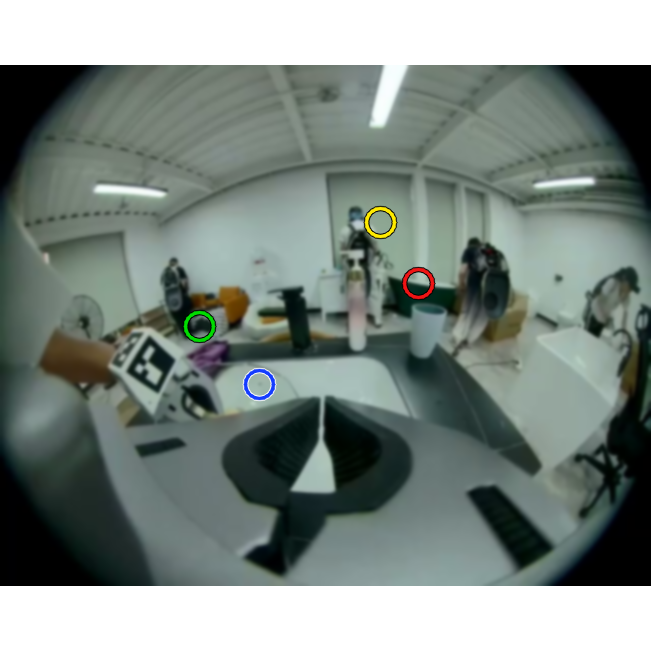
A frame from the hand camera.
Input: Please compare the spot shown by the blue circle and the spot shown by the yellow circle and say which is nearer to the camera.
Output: spot shown by the blue circle
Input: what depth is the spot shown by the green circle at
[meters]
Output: 2.43
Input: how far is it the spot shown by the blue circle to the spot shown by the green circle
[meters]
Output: 3.02
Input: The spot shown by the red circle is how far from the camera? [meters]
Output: 2.18
